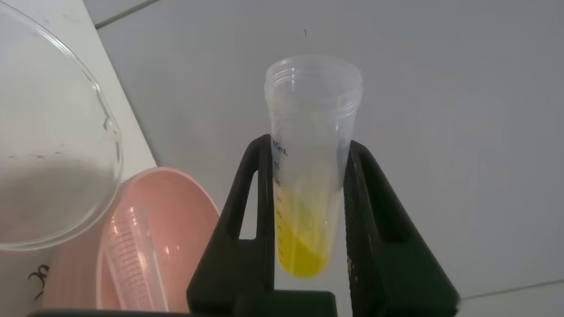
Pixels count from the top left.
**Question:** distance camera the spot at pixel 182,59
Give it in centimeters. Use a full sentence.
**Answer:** From the viewpoint of this photo, the spot at pixel 182,59 is 28.9cm away.

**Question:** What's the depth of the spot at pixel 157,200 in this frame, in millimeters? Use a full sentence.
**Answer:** From the viewpoint of this photo, the spot at pixel 157,200 is 230mm away.

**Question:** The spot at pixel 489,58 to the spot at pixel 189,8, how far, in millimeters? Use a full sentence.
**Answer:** The Euclidean distance from the spot at pixel 489,58 to the spot at pixel 189,8 measures 276mm.

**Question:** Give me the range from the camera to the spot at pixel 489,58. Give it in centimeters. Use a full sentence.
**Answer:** Seen from the camera, the spot at pixel 489,58 lies at a depth of 26.1cm.

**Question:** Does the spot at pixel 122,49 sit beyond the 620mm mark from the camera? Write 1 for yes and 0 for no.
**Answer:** 0

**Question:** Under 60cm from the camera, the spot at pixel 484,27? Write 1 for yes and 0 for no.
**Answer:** 1

